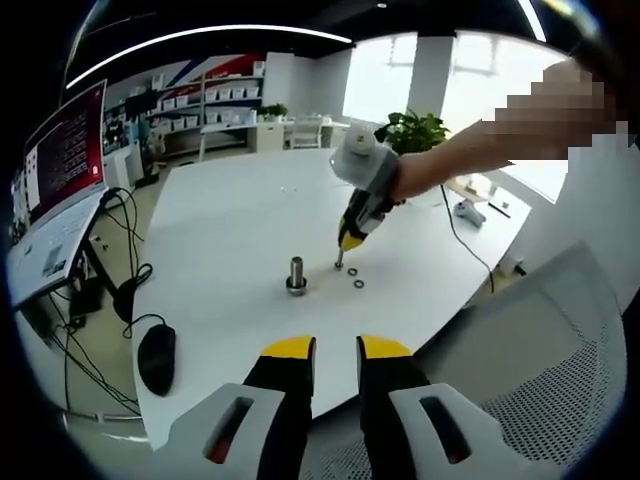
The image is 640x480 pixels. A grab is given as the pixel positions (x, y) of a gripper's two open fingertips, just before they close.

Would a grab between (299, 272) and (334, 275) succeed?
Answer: No

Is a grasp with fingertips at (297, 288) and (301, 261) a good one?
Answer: Yes

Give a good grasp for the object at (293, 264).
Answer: [[286, 273], [306, 276]]

